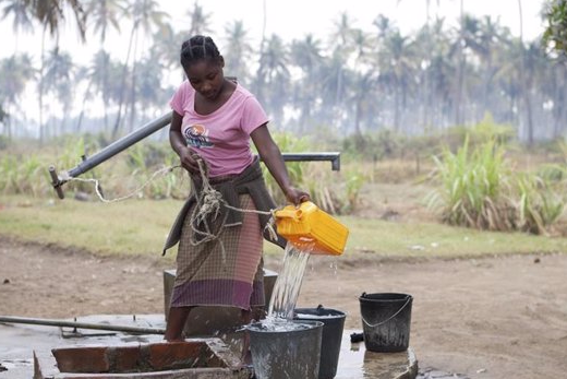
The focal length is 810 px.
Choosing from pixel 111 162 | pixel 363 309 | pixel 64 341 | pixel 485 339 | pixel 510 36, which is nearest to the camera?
pixel 363 309

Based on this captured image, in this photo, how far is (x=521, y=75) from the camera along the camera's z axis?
6084 centimetres

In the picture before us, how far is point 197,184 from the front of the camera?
12.5 feet

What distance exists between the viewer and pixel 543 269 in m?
9.50

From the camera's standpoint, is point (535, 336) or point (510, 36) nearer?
point (535, 336)

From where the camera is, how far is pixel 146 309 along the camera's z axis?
6.99m

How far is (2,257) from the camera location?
9.90 metres

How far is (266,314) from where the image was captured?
4.02 m

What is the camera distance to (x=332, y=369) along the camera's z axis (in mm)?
3497

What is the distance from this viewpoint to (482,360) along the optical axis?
515 centimetres

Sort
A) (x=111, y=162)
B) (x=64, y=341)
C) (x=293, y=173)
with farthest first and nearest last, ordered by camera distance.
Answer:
(x=111, y=162) > (x=293, y=173) > (x=64, y=341)

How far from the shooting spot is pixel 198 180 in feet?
12.5

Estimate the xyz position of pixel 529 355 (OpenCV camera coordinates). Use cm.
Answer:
(164, 111, 533)

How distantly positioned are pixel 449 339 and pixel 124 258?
497 cm

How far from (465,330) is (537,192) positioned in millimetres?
7993

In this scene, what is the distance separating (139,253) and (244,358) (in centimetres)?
633

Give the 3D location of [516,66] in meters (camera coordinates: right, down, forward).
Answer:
(18.60, -9.85, 64.51)

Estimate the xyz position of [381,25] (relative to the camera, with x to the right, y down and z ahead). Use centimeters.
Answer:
(903, -1512, 7520)

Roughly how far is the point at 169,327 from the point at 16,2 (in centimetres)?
5497

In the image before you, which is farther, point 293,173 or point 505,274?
point 293,173

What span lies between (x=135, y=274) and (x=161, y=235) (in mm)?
2493

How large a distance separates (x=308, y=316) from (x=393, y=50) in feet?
220

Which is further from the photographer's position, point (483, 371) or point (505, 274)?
point (505, 274)
